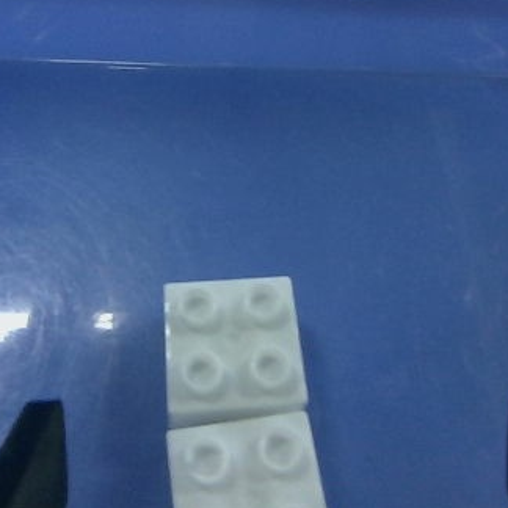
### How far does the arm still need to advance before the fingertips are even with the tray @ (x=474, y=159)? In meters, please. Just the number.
0.076

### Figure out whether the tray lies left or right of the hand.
right

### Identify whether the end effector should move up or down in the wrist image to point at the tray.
up

